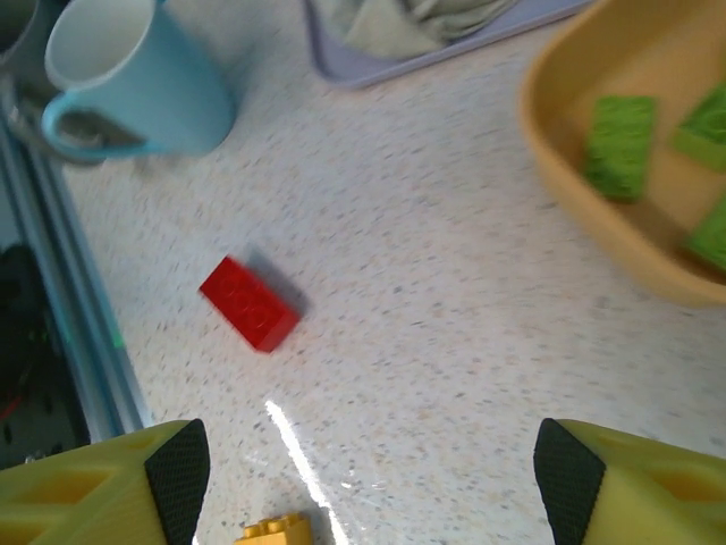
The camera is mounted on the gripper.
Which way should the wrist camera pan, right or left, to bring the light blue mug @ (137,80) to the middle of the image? left
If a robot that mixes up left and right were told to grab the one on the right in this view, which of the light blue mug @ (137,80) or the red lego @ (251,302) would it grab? the light blue mug
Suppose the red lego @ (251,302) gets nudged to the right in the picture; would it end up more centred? yes
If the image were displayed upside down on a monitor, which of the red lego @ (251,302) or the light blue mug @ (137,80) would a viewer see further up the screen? the red lego
